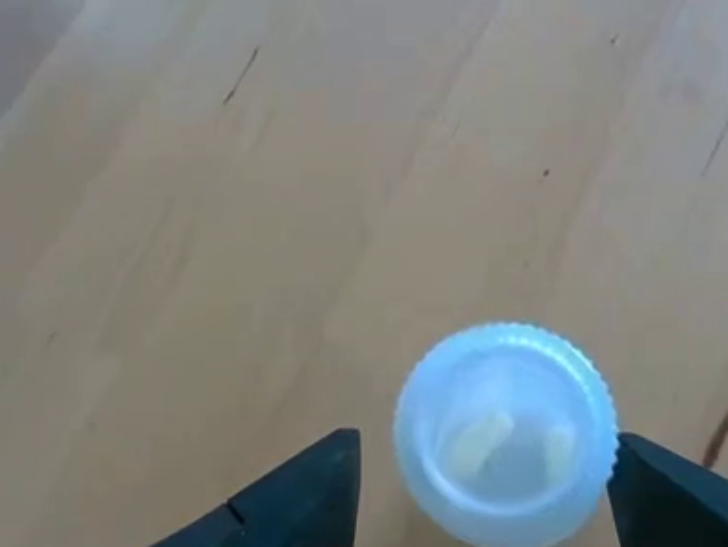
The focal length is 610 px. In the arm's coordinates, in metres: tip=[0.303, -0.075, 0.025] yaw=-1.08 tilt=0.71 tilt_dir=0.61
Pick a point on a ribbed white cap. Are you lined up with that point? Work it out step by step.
Ribbed white cap: at (506, 438)
Where the gripper would land, going straight down: (479, 451)
Gap right in the picture ≈ 0.005 m
Gap up in the picture ≈ 0.001 m
Picture right, in the arm's axes = (cos(yaw), sin(yaw)) = (cos(-1.08), sin(-1.08)) = (0.471, -0.882)
Picture up, in the arm's axes = (-sin(yaw), cos(yaw)) = (0.882, 0.471)
Move = gap right · picture right + gap up · picture up = 0.005 · (0.471, -0.882) + 0.001 · (0.882, 0.471) = (0.003, -0.004) m
New position = tip + move = (0.303, -0.075) + (0.003, -0.004) = (0.306, -0.079) m
Distance to move = √(0.003² + (-0.004)²) = 0.005 m
Lined up (within 0.02 m)? 0.005 < 0.02, so yes
